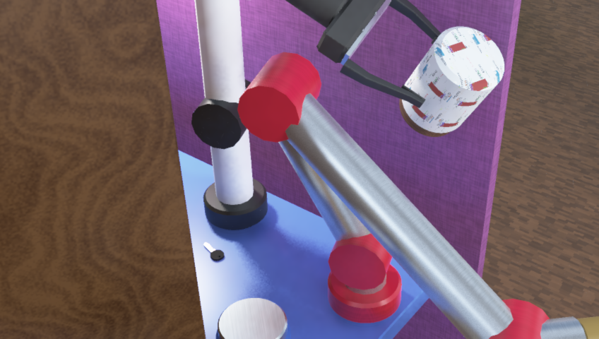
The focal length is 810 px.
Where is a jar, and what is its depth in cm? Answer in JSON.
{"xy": [452, 80], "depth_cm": 91.5}
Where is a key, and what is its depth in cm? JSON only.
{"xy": [215, 253], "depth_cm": 114.4}
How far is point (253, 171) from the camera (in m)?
1.433
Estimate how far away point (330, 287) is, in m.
1.042
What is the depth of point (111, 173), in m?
0.678
